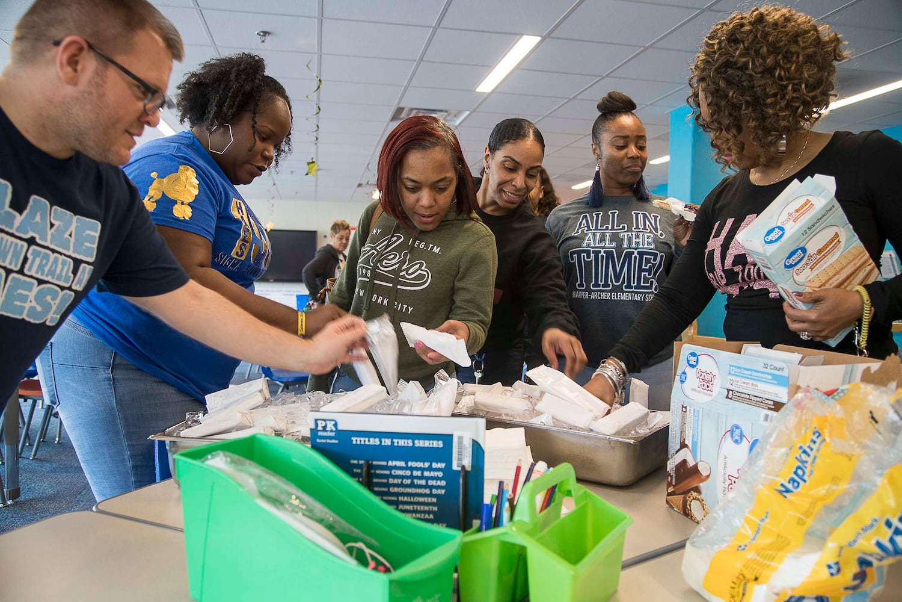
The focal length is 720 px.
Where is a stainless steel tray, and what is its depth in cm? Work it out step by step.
Position in the image: (593, 450)
Endpoints: (485, 427), (665, 461)
Apparent size = √((665 − 485)² + (461 − 427)²) = 183 px
True size ≈ 27.6 cm
Distance = focal length × true size / apparent size = 720 × 27.6 / 183 = 108.6 cm
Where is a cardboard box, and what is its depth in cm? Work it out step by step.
Position in the image: (733, 410)
Endpoints: (667, 490), (804, 347)
Apparent size = √((804 − 667)² + (490 − 347)²) = 198 px
True size ≈ 25.9 cm
Distance = focal length × true size / apparent size = 720 × 25.9 / 198 = 94.2 cm
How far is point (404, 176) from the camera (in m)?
1.561
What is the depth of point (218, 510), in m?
0.744
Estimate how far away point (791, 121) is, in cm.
124.5
